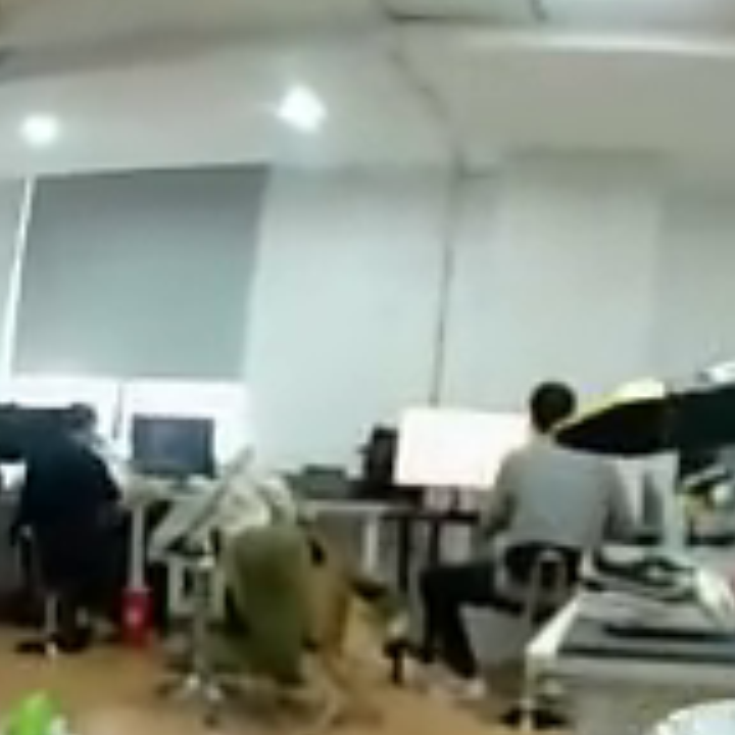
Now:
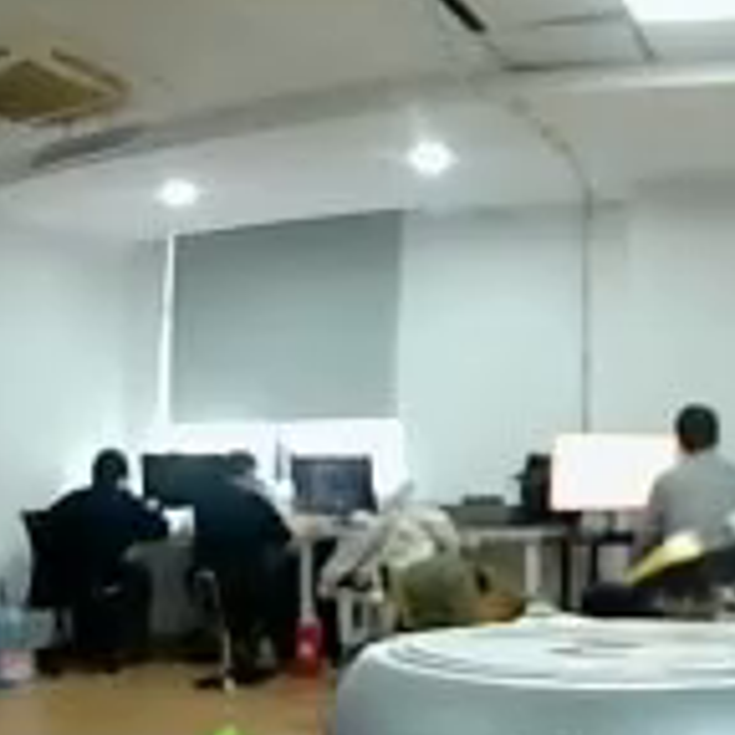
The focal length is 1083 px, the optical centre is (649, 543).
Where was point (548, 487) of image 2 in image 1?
[393, 461]
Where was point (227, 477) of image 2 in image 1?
[64, 431]
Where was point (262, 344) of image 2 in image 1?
[112, 295]
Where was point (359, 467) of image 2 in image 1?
[201, 429]
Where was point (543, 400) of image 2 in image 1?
[394, 371]
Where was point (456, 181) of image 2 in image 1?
[326, 136]
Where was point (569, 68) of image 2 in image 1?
[455, 23]
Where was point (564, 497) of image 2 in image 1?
[408, 472]
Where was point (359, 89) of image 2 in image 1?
[236, 29]
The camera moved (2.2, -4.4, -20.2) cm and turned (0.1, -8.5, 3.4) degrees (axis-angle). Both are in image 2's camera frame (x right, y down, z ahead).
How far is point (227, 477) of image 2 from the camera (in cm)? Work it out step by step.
Match in image 1: (64, 431)
Lens distortion: too large to triangulate
Depth by eye ≈ 527.0 cm
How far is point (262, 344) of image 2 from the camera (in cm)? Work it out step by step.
Match in image 1: (112, 295)
Lens distortion: too large to triangulate
Depth by eye ≈ 539.3 cm
